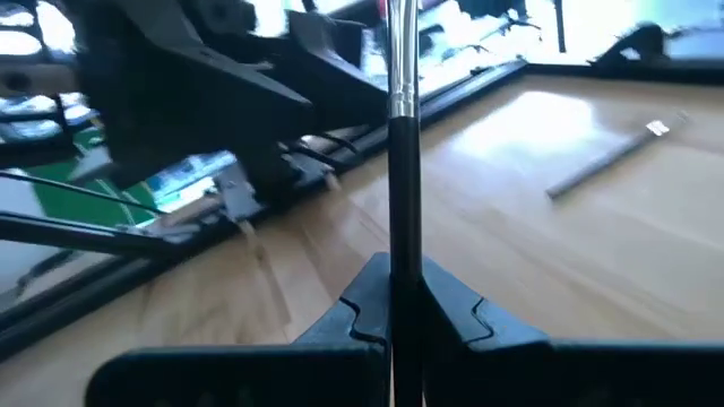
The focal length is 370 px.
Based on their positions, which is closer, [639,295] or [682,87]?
[639,295]

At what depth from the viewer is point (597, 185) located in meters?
0.270

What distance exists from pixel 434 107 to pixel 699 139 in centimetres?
27.1

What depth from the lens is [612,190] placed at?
261mm

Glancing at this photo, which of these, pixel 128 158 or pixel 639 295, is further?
pixel 639 295

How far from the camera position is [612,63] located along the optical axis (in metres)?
0.394

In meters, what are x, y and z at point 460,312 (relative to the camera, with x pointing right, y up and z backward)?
(0.018, -0.021, -0.069)

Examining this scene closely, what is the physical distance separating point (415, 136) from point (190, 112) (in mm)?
81

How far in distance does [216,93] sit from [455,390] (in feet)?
0.347

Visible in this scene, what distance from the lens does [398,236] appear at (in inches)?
3.27

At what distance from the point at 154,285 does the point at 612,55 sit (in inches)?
21.66

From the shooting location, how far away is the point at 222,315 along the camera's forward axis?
0.979ft

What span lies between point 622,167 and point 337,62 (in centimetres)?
24.5

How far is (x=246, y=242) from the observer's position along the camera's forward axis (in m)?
0.388

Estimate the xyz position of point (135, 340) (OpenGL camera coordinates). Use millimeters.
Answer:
(-200, -118, -311)

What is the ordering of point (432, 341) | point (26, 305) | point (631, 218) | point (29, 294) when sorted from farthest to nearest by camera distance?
point (29, 294) → point (26, 305) → point (631, 218) → point (432, 341)

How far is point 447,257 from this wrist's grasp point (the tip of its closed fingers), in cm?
16.3

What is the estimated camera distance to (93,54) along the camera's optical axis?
0.386 feet

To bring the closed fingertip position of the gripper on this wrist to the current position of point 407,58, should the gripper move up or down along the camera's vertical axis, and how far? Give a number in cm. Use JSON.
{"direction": "up", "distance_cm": 5.3}

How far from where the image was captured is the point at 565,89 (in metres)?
0.422

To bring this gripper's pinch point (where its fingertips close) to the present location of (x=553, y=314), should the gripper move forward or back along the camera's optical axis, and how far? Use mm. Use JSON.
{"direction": "forward", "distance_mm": 89}

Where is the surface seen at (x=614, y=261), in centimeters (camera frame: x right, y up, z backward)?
(14.4, -3.4, -21.2)

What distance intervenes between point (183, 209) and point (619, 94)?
0.548m

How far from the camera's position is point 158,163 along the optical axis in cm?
13.6

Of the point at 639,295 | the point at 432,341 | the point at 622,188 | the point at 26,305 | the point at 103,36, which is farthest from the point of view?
the point at 26,305

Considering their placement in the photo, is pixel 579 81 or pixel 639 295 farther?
pixel 579 81

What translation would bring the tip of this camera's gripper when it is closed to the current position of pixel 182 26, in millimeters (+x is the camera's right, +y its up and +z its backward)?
(-74, 79, -15)
